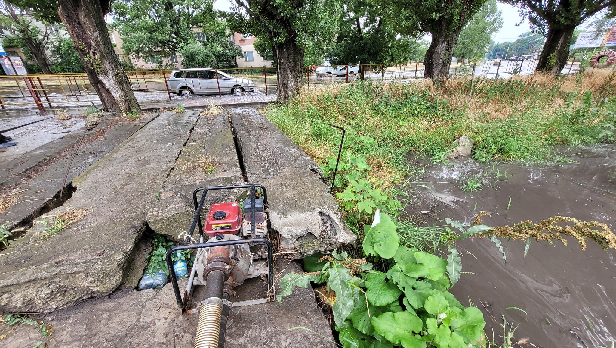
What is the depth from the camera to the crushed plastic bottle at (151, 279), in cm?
156.0
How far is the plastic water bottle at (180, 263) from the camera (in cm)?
167.4
